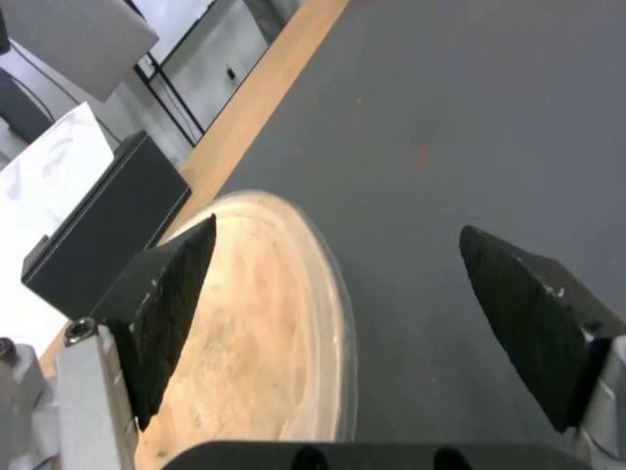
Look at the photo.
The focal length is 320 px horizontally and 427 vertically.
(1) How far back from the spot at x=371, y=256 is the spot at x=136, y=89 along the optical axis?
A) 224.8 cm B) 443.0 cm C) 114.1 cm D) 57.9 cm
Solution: A
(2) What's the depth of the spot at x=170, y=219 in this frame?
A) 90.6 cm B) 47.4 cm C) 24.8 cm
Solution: B
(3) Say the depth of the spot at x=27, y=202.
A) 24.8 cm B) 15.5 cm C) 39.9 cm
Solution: C
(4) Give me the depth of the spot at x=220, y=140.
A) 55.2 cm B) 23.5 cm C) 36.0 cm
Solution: A
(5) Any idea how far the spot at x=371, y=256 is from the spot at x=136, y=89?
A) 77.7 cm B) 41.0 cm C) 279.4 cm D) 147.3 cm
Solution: C
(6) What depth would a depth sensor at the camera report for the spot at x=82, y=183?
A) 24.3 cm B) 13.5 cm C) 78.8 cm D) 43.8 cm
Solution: D
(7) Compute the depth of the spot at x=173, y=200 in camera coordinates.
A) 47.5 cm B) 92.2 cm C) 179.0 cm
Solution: A
